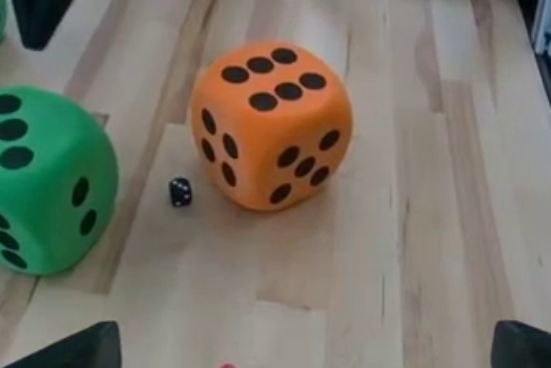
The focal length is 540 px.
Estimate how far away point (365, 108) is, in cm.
44.0
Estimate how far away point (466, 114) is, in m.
0.448
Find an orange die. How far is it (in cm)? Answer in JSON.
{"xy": [269, 99], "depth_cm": 31.1}
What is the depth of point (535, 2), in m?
0.542
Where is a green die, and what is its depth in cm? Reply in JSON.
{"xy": [17, 159], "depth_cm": 26.3}
